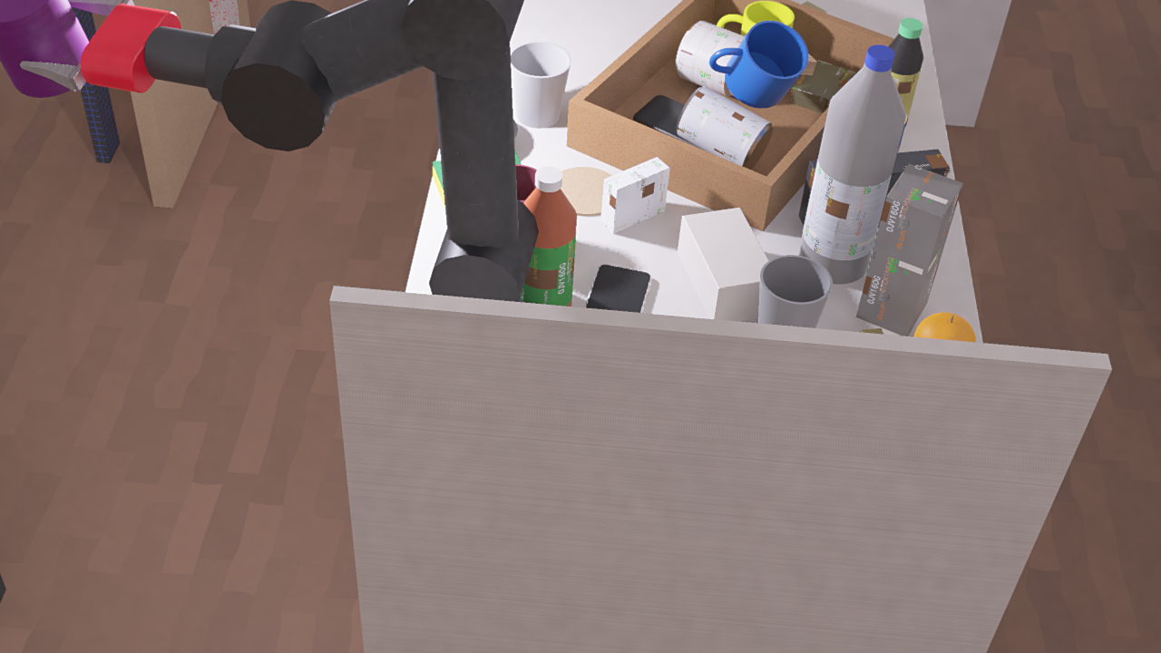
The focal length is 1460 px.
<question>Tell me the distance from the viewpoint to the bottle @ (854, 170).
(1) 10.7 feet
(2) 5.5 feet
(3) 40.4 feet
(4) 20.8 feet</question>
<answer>(2)</answer>
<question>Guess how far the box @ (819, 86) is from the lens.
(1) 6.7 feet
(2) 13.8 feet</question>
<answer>(1)</answer>
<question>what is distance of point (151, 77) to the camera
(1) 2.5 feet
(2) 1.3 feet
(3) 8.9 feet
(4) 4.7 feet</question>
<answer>(4)</answer>
